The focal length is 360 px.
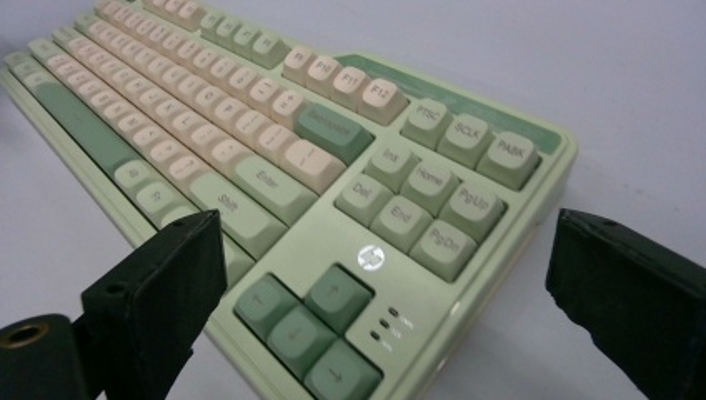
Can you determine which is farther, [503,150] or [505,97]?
[505,97]

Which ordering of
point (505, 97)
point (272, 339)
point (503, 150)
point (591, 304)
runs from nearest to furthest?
point (591, 304)
point (272, 339)
point (503, 150)
point (505, 97)

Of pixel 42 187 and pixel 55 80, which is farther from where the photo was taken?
pixel 55 80

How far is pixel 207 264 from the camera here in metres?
0.083

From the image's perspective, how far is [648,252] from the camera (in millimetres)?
69

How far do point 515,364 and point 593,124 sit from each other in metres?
0.136

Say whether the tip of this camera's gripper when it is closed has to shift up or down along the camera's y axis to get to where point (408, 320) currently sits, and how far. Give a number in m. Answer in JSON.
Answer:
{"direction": "down", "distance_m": 0.034}

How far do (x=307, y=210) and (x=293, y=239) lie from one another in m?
0.014

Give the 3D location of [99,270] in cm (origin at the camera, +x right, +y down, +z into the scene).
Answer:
(-12.6, 3.5, 17.8)

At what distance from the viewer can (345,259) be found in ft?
0.451

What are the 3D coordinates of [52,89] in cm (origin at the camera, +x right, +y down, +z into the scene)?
(-19.4, -7.1, 23.2)

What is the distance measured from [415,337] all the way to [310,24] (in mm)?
259

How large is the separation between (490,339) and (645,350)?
0.241 feet

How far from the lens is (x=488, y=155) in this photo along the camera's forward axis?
141 mm

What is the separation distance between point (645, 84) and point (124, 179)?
0.283 m

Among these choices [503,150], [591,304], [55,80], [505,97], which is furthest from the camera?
[55,80]

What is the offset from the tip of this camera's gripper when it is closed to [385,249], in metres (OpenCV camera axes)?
(0.004, 0.012, 0.024)

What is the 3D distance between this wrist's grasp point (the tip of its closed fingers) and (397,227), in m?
0.024

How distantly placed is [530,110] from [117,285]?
0.209 meters

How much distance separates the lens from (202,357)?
0.478 feet

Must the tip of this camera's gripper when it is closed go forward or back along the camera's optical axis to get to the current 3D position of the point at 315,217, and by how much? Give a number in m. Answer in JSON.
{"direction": "forward", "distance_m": 0.037}

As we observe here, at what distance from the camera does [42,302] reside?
0.172 metres

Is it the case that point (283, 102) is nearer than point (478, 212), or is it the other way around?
point (478, 212)

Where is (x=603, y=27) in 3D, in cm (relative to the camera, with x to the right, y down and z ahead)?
(16.6, -11.4, 23.8)

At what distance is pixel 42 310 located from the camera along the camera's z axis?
169mm

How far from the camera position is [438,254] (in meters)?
0.126

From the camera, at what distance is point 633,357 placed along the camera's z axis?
7.0cm
